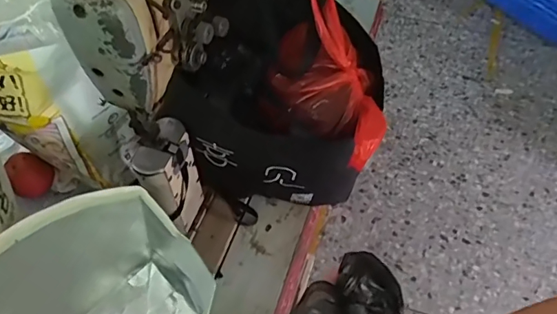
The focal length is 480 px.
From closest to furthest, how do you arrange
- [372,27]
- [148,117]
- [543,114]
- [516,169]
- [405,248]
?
[148,117], [372,27], [405,248], [516,169], [543,114]

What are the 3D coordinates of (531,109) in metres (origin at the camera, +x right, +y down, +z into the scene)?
(1.039, -0.197, 1.971)

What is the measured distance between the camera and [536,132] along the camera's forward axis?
6.184 ft

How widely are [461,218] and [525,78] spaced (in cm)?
86.8

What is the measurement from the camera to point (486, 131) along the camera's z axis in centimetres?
187.3

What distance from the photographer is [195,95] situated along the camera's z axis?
56.2cm

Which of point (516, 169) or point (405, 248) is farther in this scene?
point (516, 169)

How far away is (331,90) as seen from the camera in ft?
1.97

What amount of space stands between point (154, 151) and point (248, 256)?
0.728ft

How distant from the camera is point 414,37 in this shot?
2.13 metres

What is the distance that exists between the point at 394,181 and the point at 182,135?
1.22 m

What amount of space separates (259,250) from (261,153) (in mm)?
177

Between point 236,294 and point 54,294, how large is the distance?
0.753 ft

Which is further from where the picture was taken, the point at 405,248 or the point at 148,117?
the point at 405,248

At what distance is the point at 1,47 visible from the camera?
1.999ft

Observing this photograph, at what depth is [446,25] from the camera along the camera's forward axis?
7.367ft

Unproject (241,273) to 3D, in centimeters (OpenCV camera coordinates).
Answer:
(-5.3, 16.5, 68.7)

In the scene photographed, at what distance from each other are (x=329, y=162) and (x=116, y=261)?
30.9 cm

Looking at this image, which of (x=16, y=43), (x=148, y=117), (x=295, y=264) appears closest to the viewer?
(x=148, y=117)

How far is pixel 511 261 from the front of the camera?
5.063 ft

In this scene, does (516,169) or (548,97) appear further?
(548,97)

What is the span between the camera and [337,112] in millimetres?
594

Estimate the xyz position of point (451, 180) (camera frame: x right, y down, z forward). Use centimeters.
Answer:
(61.7, 8.5, 171.9)
